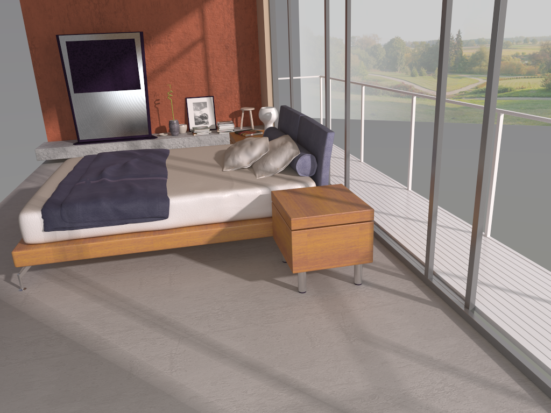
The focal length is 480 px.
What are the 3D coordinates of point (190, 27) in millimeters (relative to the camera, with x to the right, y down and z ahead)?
(-1338, -2825, 7533)

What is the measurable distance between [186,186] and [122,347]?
4.69ft

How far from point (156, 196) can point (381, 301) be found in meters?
1.78

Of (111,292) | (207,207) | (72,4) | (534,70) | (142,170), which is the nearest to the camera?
(111,292)

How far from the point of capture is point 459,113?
22.1m

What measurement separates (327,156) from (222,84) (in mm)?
4599

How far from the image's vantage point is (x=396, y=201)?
474cm

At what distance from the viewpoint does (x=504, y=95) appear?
829 inches

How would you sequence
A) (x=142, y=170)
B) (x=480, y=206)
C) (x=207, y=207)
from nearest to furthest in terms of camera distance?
(x=480, y=206) → (x=207, y=207) → (x=142, y=170)

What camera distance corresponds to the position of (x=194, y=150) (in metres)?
5.09

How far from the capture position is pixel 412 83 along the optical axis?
2270 centimetres

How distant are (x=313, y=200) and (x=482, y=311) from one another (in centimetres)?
127

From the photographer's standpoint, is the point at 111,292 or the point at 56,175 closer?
the point at 111,292

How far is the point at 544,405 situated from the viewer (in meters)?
2.19

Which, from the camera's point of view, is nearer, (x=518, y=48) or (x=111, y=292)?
(x=111, y=292)

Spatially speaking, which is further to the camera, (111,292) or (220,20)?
(220,20)

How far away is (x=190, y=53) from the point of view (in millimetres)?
7649

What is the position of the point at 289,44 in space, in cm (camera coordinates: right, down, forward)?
(19, -217, 639)

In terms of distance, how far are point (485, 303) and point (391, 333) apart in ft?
2.07

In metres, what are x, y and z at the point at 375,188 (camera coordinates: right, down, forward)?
(1.09, -0.20, 5.18)

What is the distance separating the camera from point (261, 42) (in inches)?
297

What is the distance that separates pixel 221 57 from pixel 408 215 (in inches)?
186

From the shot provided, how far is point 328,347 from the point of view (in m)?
2.67
